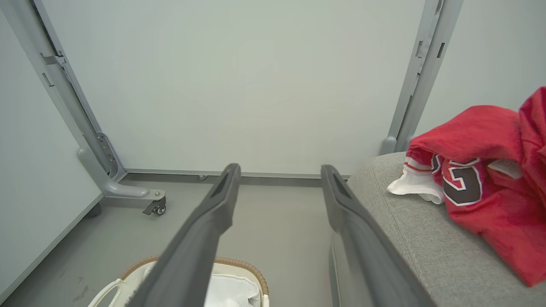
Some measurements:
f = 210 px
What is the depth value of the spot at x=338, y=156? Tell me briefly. Roughly 69.0 cm.
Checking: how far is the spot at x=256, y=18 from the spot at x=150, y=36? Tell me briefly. The distance is about 28.5 cm.
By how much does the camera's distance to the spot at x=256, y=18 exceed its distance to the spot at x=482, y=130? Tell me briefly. About 28.9 cm.
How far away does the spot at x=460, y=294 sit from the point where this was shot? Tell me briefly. Maybe 18.3 cm.
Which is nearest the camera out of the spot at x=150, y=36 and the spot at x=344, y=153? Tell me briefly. The spot at x=150, y=36, by the look of it.
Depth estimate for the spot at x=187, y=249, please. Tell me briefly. It's 6.5 cm away.
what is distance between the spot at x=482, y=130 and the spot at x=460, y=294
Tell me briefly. Straight line: 16.4 cm.
